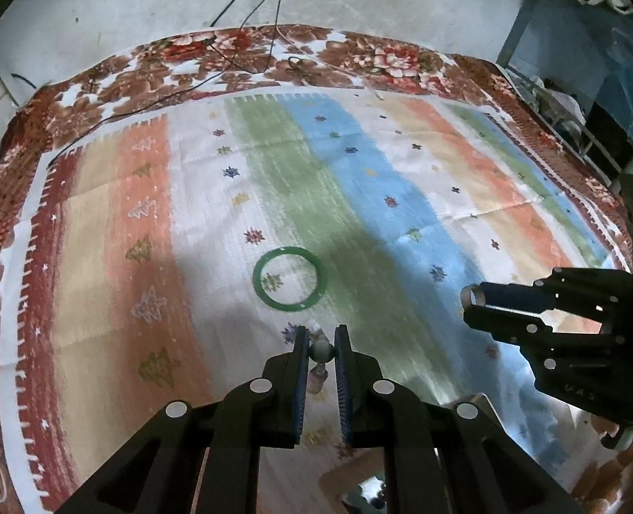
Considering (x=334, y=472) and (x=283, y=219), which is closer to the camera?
(x=334, y=472)

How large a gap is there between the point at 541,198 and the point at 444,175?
336 millimetres

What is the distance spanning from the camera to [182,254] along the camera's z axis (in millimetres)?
271

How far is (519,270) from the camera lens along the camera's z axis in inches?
13.48

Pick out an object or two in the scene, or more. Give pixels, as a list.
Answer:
- green bangle (290, 282)

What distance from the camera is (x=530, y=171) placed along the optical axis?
0.568 meters

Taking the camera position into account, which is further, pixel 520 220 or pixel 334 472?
pixel 520 220

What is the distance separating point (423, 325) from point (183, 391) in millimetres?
247

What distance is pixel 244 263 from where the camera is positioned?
0.915 feet

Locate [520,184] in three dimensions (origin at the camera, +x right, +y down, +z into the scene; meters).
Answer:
(0.484, -0.180, 0.500)

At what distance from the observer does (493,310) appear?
0.464 feet

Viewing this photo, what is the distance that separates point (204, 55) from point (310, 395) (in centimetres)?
83.6

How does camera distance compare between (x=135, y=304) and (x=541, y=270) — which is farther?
(x=541, y=270)

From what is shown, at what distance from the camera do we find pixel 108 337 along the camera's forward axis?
0.205 meters

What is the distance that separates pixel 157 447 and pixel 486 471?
0.269ft

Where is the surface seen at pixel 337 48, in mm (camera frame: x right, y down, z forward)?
(63, -653, 667)

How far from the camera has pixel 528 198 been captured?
1.550 ft

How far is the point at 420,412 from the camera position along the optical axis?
0.062 meters
